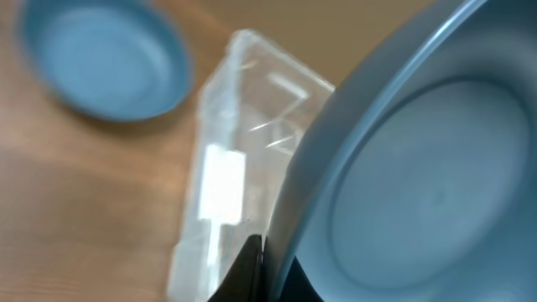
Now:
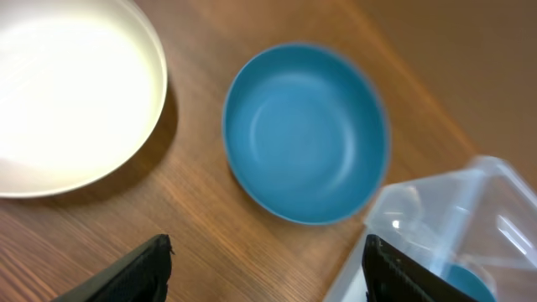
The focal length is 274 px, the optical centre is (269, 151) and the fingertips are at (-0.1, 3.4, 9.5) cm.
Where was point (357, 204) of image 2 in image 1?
[180, 96]
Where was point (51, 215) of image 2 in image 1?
out of view
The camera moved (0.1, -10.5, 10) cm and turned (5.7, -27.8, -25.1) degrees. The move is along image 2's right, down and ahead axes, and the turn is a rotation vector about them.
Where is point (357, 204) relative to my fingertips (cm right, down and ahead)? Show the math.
Match in image 1: (180, 96)
Lens distortion: small
With the camera's turn undone = (180, 96) rotated by (-5.7, 27.8, 25.1) degrees = (337, 122)
Disparity in y = 122 - 204 = -82 px
Pixels from centre = 122 - 151 = -29 px
Depth = (focal length * move down - pixels from centre * move ahead) / disparity = (274 * (-10.5) - (-29) * 10) / (-82) = (-2877 - (-290)) / (-82) = -2587 / (-82) = 31.5 cm
Right of the camera = (x - centre x) * depth / focal length = (357 - 269) * 31.5 / 274 = 10.1 cm
Down from the camera = (y - centre y) * depth / focal length = (204 - 151) * 31.5 / 274 = 6.1 cm
From the fingertips = (right, down, depth) - fingertips = (10.1, 6.1, 31.5) - (-0.1, 3.4, 9.5) = (10.2, 2.7, 22.0) cm
Between the fingers? no
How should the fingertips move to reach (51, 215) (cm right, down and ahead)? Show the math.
Match in image 1: out of view, so can't triangulate
Estimated depth ~ 25.0 cm
Right of the camera ~ -20.3 cm
Down from the camera ~ 5.9 cm
From the fingertips = (right, down, depth) - fingertips = (-20.3, 5.9, 25.0) - (-0.1, 3.4, 9.5) = (-20.2, 2.5, 15.5) cm
Between the fingers? no
